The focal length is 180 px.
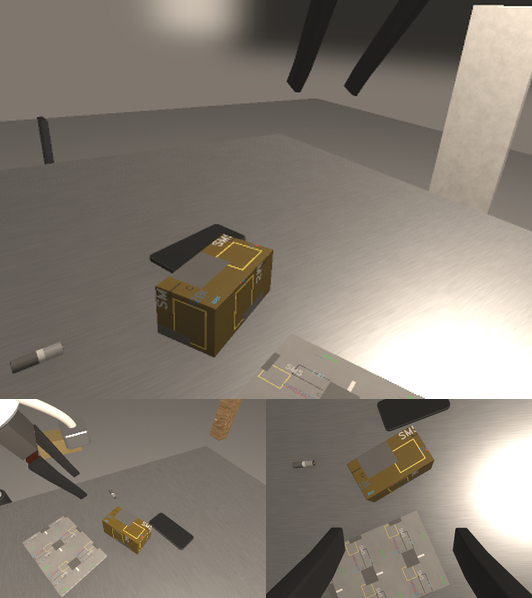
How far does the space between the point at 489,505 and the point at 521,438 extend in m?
0.166

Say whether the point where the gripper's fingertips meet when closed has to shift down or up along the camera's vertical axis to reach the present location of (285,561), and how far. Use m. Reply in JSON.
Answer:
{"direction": "down", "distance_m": 0.123}

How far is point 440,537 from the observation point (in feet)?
1.305

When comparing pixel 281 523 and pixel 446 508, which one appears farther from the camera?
pixel 281 523

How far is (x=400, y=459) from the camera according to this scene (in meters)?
0.348

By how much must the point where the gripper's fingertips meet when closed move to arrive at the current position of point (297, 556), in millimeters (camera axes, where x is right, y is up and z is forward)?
(-235, -113, 320)

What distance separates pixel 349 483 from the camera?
42.5 centimetres

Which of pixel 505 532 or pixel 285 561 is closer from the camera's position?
pixel 505 532

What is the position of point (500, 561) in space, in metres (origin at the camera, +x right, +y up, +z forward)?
(0.214, -0.133, 0.383)

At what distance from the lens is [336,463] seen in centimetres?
43.2

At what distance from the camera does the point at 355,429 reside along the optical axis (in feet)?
1.430

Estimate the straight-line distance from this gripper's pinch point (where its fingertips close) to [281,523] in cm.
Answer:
43.4

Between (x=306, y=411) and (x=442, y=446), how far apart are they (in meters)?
0.344

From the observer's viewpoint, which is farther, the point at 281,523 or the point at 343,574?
the point at 281,523

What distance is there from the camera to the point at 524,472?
0.395 m

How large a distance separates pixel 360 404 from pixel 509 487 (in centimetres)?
39.4

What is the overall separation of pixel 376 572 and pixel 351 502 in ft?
0.540

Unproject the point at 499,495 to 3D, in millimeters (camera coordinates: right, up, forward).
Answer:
(218, 6, 395)

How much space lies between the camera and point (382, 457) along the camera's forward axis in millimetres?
352

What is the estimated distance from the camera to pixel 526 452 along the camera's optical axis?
1.308ft

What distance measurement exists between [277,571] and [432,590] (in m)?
0.355

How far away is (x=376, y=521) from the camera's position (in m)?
0.412

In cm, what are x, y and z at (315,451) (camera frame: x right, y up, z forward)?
(-20.0, 11.3, 43.9)

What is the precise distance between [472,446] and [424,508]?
6.95 inches

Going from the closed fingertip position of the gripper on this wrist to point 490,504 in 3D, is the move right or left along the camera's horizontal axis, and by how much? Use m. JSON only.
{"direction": "right", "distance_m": 0.198}
